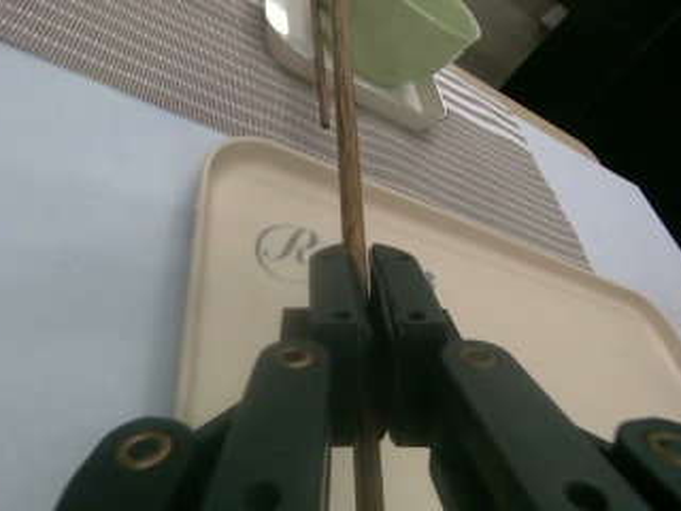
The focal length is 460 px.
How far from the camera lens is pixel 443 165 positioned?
34.2 centimetres

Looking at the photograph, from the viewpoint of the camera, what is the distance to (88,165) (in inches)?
6.54

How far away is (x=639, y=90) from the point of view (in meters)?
1.35

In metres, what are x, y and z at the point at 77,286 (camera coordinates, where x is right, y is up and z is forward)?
(-0.082, -0.010, 0.139)

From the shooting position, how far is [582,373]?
27.9 cm

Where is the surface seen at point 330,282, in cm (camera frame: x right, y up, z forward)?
(-0.2, -0.5, 9.0)

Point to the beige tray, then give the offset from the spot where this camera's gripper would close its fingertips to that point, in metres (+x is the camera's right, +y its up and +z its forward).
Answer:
(533,309), offset (0.113, -0.027, 0.174)

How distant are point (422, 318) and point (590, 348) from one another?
27.0 cm

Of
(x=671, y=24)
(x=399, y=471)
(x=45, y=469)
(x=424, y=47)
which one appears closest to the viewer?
(x=45, y=469)

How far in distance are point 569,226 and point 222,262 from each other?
0.34 metres

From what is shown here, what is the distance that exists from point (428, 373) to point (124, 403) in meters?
0.09

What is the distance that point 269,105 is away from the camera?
0.837 ft

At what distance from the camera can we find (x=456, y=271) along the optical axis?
0.26m

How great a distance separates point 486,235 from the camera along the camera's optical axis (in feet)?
0.94

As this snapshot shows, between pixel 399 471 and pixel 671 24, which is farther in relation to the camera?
pixel 671 24

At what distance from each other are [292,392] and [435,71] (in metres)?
0.32

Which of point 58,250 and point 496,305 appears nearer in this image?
point 58,250

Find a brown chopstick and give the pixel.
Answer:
(347, 160)

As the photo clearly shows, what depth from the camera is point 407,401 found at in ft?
0.25
